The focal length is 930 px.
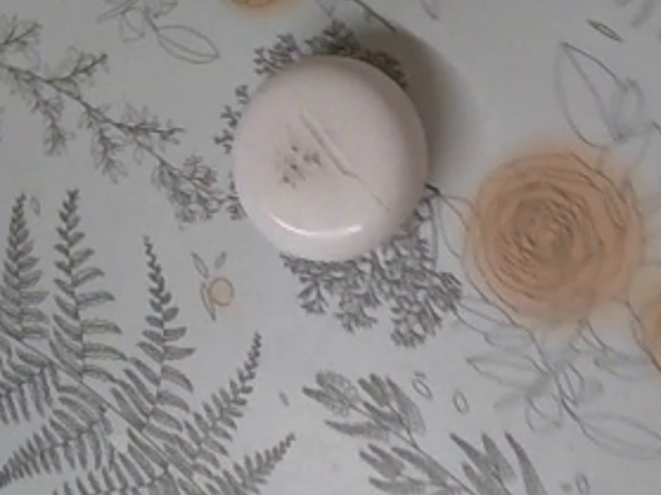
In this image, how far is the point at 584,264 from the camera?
0.214 metres

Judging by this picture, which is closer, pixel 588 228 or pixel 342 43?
pixel 588 228

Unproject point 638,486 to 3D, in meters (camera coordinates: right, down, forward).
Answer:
(0.071, 0.055, 0.213)

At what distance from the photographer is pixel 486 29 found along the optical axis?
8.62 inches

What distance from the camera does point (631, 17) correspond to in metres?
0.205

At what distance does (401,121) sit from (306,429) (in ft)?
0.287

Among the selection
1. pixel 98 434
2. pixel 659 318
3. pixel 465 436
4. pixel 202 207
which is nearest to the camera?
pixel 659 318

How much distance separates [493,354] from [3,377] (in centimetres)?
15.7

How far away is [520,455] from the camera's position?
0.224m

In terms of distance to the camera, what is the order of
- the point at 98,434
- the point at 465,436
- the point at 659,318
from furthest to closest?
the point at 98,434 > the point at 465,436 > the point at 659,318

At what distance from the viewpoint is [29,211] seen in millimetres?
281

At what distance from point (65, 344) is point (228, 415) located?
0.191ft

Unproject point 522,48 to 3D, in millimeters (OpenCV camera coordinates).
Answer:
(45, -47, 216)

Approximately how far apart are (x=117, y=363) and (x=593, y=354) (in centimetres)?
13.6

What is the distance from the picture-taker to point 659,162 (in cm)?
20.5

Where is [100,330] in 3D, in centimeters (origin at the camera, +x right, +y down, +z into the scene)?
(-6.7, 2.4, 27.3)

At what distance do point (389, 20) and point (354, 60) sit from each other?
0.017m

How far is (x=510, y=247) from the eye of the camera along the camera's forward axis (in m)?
0.221

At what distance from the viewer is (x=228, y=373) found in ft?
0.842

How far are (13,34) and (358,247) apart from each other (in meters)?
0.134

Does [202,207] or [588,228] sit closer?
[588,228]

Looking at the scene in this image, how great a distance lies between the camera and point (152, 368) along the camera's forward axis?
0.267m
